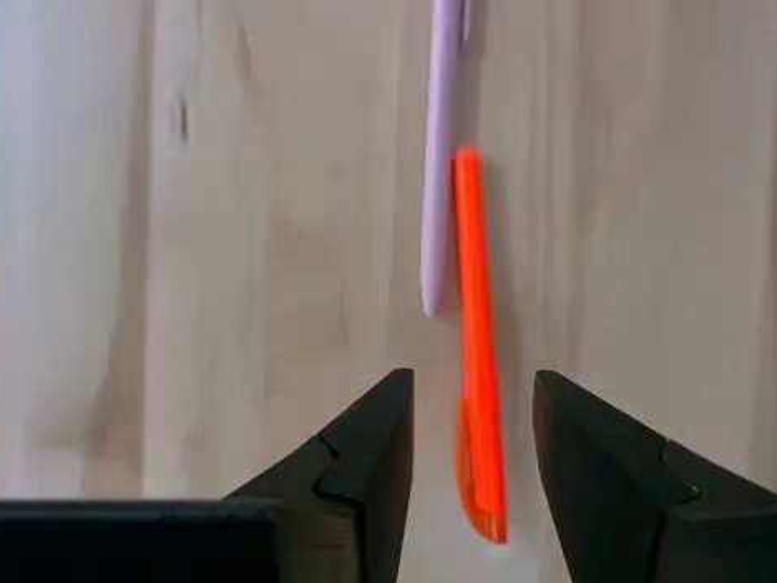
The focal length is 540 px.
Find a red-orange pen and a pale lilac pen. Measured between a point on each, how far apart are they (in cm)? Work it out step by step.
Red-orange pen: at (480, 442), depth: about 17.8 cm
Pale lilac pen: at (450, 32), depth: about 17.8 cm
Difference in the image plane: about 13.6 cm
Depth difference = 17.8 - 17.8 = 0.0 cm
Distance = sqrt(difference in the image plane^2 + depth difference^2) = sqrt(13.6^2 + 0.0^2) = 13.6 cm
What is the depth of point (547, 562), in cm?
18.7
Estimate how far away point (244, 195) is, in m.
0.177
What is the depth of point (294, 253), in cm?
17.8
